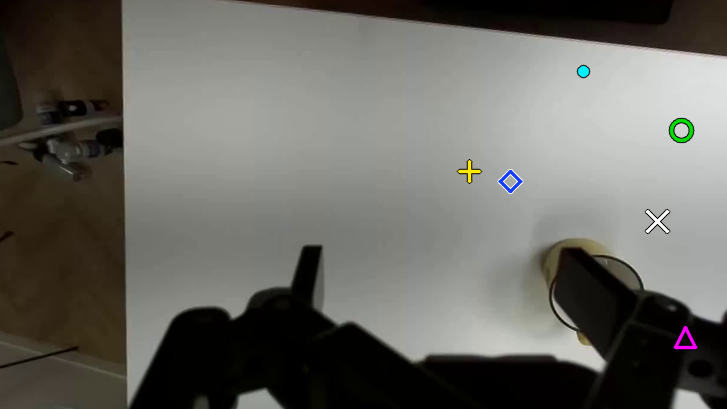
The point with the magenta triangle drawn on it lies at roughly 4 in from the camera.
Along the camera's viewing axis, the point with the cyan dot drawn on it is 20 in out.
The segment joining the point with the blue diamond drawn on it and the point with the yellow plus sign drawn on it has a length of 2 in.
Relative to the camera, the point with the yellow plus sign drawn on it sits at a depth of 22 in.
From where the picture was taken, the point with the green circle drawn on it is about 20 in away.
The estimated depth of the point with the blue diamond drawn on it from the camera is 22 in.
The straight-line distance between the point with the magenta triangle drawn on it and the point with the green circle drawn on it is 20 in.
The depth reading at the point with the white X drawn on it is 21 in.
